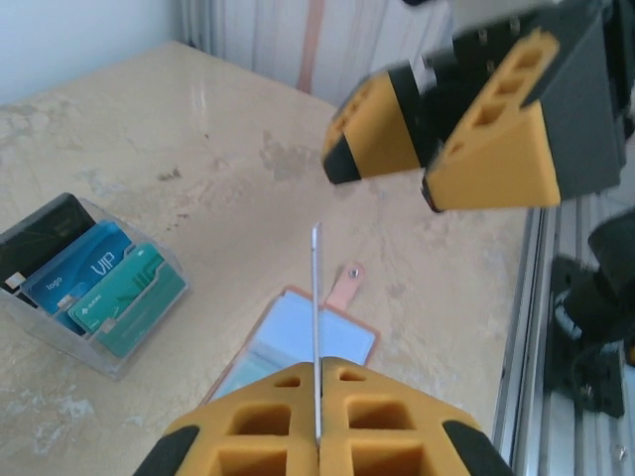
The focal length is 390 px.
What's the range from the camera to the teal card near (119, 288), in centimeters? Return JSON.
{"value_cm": 32.0}
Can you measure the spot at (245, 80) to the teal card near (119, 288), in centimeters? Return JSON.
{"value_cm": 48.8}
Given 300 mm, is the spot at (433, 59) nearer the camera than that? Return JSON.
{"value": true}
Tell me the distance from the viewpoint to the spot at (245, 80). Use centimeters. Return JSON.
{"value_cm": 68.7}
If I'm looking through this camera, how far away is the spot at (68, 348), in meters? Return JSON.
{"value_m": 0.314}
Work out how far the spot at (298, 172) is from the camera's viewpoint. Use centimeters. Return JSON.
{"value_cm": 53.4}
